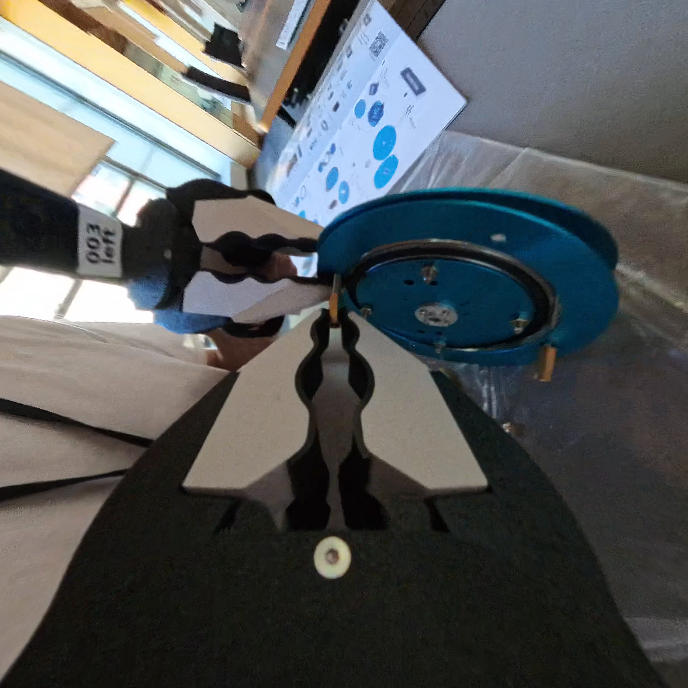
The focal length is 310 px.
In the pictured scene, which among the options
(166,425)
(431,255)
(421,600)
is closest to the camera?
(421,600)

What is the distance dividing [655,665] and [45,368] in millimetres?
435

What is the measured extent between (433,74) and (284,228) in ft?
0.890

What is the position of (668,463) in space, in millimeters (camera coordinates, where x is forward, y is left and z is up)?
(116, -120, -44)

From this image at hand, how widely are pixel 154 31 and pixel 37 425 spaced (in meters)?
6.839

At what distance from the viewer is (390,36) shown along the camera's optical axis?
37.6 cm

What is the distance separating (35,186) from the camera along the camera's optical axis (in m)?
0.151

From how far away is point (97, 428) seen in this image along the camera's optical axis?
10.24 inches

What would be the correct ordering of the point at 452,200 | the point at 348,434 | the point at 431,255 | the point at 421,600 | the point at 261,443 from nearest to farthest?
the point at 421,600, the point at 261,443, the point at 452,200, the point at 431,255, the point at 348,434

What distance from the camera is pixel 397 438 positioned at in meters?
0.074

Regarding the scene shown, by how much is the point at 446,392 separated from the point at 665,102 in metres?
0.184

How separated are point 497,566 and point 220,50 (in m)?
3.243

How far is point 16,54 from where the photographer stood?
3019 millimetres

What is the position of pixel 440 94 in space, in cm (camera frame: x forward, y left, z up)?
(28.2, -8.7, 22.5)

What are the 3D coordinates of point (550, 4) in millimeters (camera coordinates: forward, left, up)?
(213, -140, 229)

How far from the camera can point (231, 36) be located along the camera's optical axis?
288.3 centimetres

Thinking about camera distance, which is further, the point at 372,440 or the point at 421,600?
the point at 372,440

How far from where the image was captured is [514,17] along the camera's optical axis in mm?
235

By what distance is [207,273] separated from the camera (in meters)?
0.174

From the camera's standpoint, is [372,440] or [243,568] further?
[372,440]

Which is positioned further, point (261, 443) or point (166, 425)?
point (166, 425)

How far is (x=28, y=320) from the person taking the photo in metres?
0.323

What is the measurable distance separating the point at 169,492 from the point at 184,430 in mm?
17
